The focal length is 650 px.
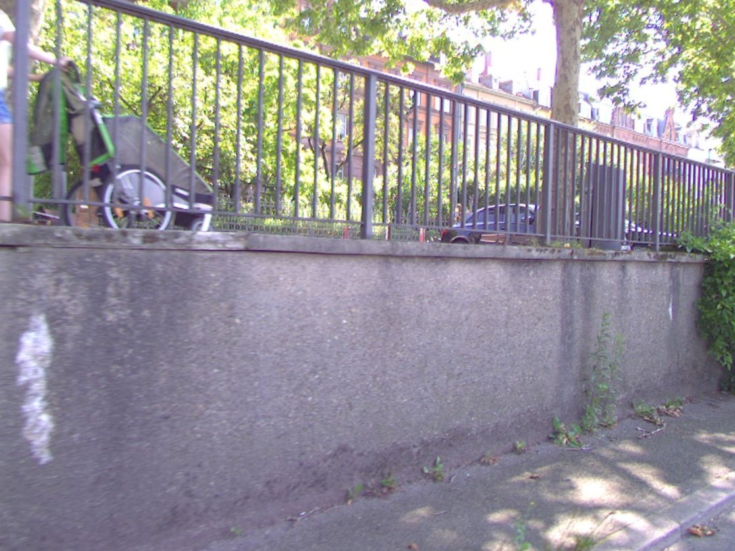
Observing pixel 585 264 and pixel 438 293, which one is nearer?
pixel 438 293

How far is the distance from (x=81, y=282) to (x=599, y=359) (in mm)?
4276

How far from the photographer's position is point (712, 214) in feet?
25.1

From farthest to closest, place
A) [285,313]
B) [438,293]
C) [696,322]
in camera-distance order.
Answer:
[696,322] > [438,293] > [285,313]

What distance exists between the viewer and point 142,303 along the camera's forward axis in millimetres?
2843

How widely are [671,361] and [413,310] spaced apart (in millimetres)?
3692

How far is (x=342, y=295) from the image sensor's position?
3.66m

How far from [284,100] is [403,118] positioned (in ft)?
3.21

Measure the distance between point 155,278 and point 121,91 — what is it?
841 mm

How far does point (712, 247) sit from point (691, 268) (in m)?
0.46

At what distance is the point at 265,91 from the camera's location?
3.41 metres

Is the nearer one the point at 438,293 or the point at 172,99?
the point at 172,99

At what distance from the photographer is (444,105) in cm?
440

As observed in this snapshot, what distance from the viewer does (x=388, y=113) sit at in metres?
4.10

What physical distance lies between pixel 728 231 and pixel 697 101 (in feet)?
75.8

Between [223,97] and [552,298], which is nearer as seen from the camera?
[223,97]

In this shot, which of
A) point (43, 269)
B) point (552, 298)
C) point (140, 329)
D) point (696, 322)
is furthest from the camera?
point (696, 322)

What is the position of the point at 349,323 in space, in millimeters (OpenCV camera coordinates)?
(-106, 261, 3686)

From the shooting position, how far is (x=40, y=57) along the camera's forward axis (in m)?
2.96

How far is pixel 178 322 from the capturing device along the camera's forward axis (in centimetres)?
297

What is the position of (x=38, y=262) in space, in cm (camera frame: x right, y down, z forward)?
(-132, -5, 254)

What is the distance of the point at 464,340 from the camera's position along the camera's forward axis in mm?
4410

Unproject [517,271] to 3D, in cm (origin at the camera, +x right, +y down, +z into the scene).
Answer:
(108, -3, 480)
